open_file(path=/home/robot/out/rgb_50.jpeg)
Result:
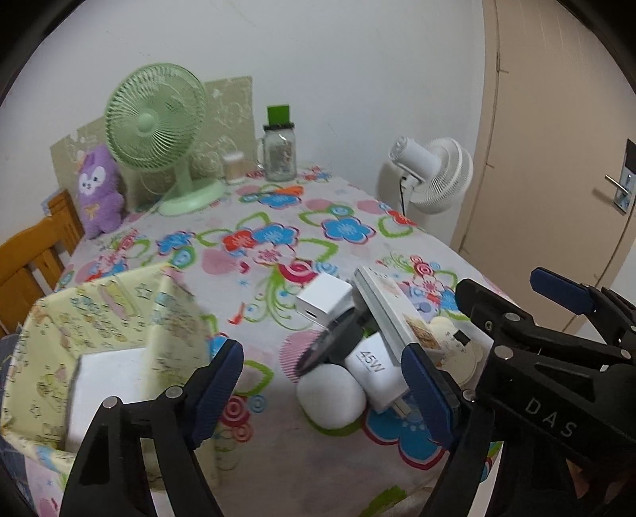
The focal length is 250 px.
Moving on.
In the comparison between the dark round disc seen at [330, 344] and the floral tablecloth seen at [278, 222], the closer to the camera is the dark round disc.
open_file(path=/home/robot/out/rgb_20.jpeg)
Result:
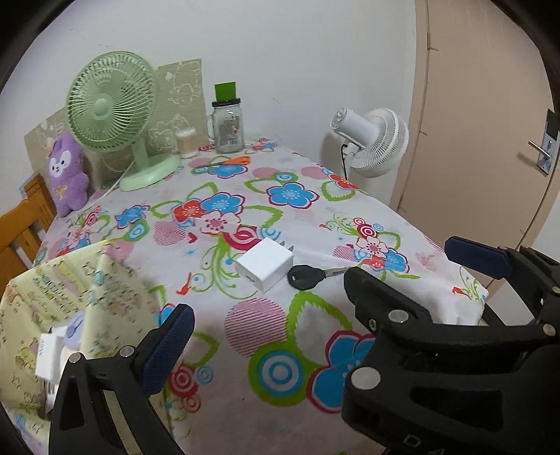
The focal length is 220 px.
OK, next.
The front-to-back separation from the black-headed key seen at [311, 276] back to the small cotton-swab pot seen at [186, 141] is twenty-six centimetres.
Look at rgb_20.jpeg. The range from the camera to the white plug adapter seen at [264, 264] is twenty centimetres.
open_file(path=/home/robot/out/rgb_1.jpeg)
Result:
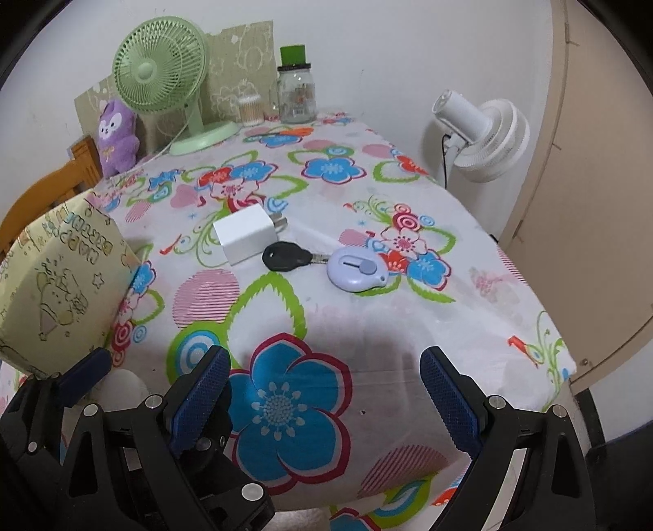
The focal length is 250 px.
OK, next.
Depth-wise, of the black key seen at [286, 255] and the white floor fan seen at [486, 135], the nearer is the black key.
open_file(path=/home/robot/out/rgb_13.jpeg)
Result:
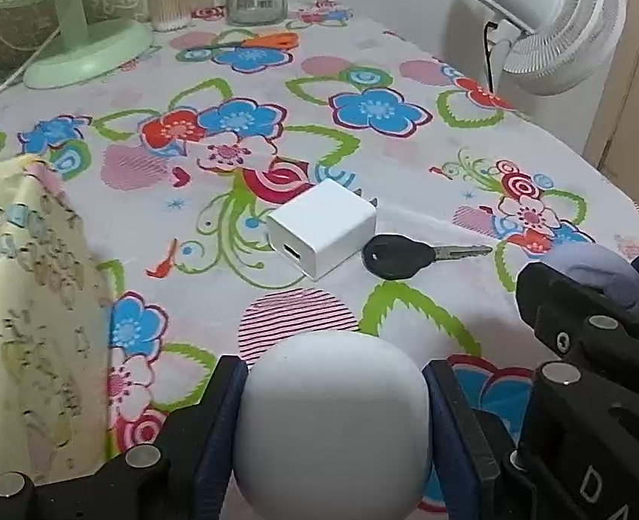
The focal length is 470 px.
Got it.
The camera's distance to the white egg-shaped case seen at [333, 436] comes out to ten centimetres.
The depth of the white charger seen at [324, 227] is twenty-three centimetres.
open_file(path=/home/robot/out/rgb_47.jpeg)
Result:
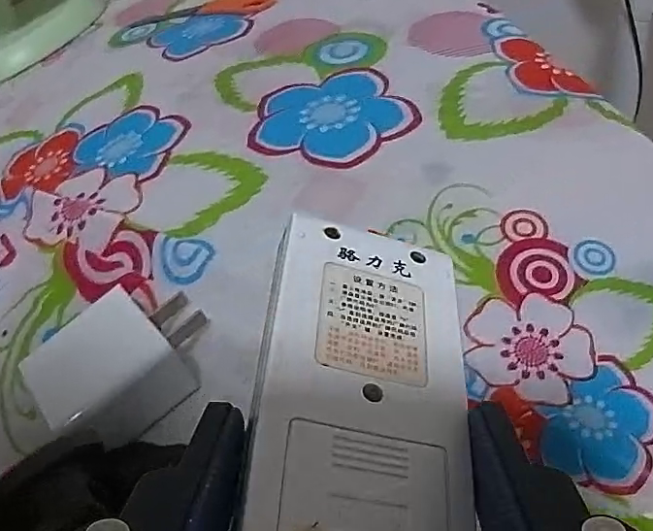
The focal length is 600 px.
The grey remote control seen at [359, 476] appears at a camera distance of ten centimetres.
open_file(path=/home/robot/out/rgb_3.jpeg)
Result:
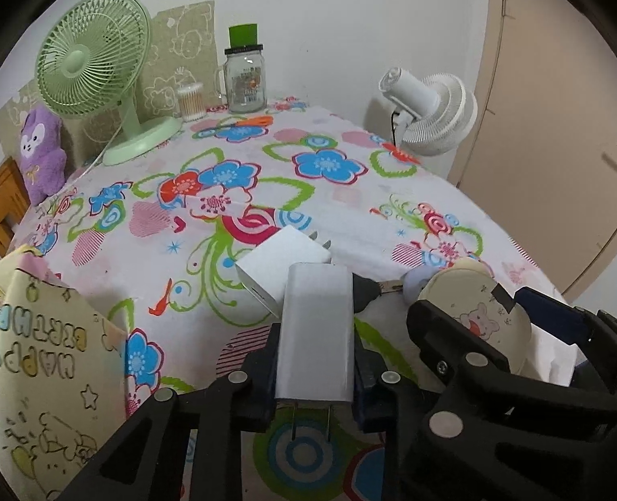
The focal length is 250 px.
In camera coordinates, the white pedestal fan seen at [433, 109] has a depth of fifty-three centimetres.
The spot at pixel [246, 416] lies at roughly six centimetres from the camera.
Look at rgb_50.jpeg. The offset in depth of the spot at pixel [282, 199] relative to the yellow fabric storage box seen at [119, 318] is thirty centimetres.
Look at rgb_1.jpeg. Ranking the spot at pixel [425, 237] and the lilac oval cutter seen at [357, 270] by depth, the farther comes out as the spot at pixel [425, 237].
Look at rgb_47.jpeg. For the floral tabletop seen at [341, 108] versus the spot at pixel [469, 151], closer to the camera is the spot at pixel [469, 151].
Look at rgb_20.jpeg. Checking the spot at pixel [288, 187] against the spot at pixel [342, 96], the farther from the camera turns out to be the spot at pixel [342, 96].
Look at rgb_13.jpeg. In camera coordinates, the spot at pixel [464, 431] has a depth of eight centimetres.
